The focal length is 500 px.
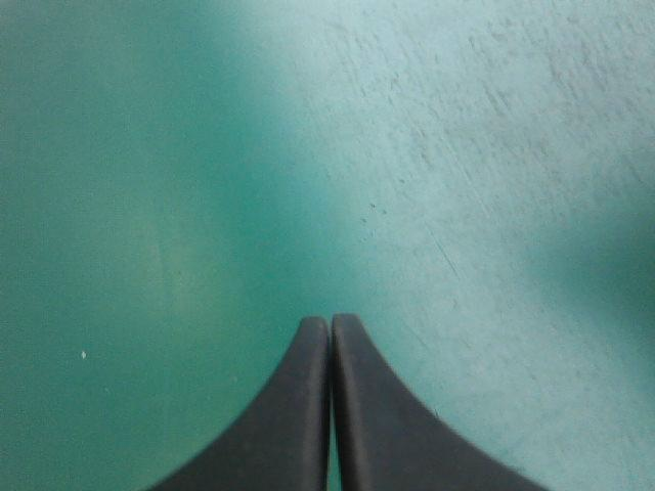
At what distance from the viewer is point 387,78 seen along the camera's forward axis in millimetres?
426

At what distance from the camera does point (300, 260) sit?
37.9 centimetres

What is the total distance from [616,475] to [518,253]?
13.7cm

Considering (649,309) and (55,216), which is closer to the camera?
(649,309)

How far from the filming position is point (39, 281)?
1.406 ft

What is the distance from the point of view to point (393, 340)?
0.340m

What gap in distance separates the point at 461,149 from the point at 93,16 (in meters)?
0.423

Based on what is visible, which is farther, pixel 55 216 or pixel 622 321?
pixel 55 216

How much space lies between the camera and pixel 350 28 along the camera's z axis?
457 mm

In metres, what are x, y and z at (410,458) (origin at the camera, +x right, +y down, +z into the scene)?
(0.011, 0.030, 0.064)

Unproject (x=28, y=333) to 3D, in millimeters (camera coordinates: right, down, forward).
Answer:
(-237, 92, 411)

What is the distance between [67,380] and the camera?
1.268 feet

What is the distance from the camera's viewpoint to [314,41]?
0.462 m

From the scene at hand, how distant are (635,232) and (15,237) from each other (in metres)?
0.490

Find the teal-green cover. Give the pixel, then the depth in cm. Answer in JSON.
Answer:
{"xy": [155, 153], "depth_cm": 45.4}

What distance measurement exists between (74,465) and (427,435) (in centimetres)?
37.3

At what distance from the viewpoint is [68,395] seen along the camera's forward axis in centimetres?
38.1
